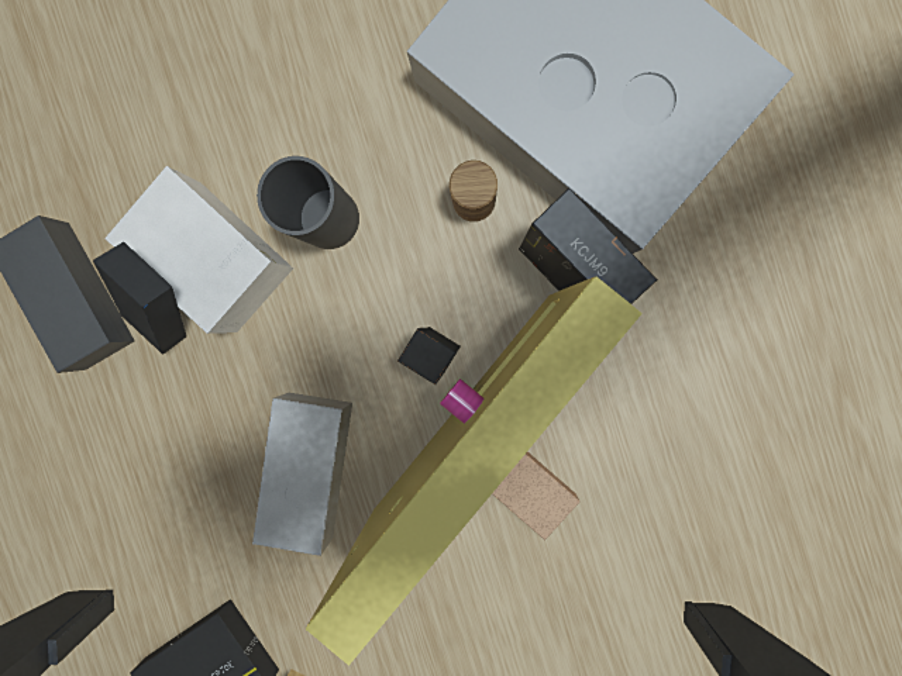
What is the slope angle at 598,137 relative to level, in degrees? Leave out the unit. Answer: 0
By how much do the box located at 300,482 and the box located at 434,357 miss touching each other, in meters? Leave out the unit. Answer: 0.058
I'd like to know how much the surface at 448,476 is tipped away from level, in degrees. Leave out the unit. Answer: 0
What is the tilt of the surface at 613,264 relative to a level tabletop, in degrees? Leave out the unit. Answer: 0
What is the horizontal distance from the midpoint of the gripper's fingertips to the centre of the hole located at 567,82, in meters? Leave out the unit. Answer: 0.216
